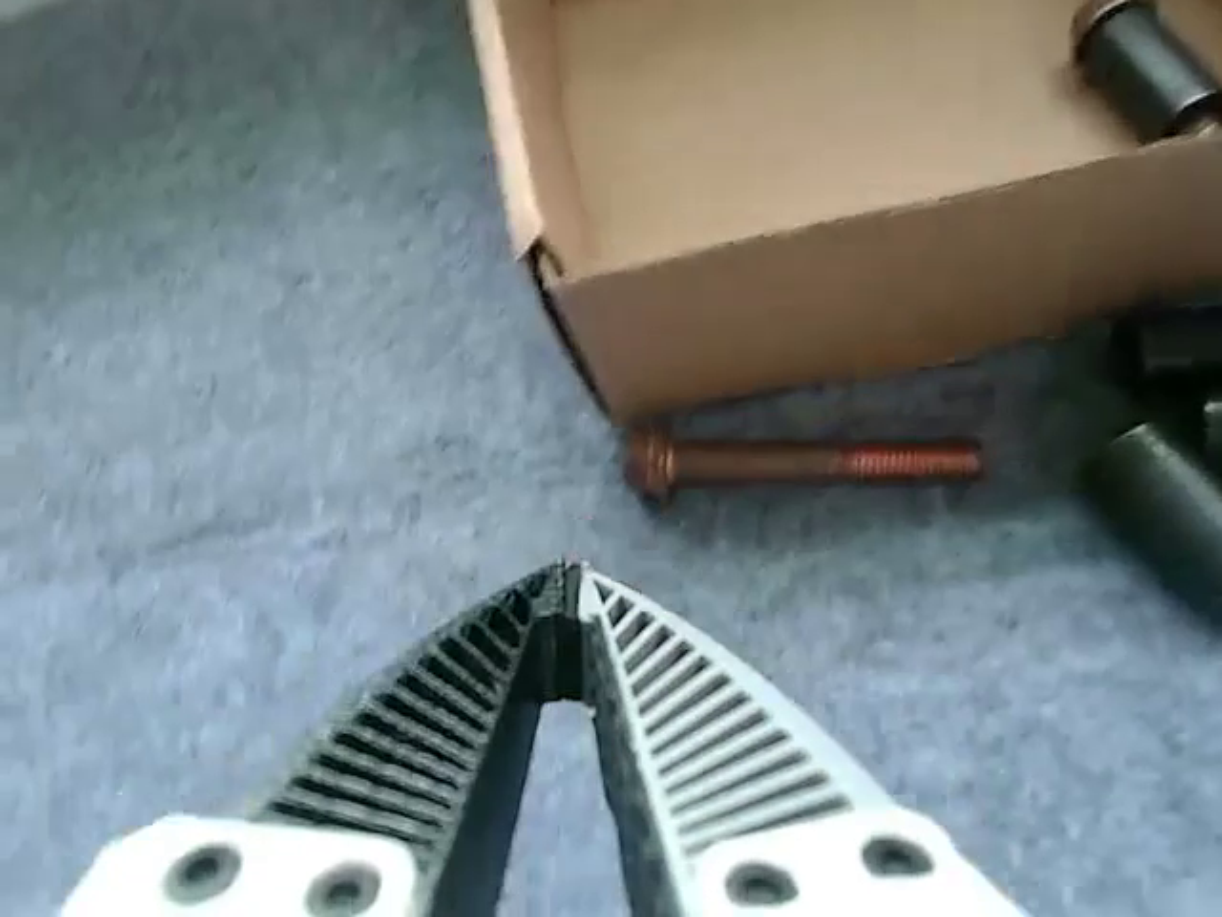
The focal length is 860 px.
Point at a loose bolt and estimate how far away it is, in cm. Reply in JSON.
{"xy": [800, 461], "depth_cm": 17.2}
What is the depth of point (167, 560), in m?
0.193
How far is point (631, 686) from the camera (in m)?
0.097
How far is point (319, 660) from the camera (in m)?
0.178
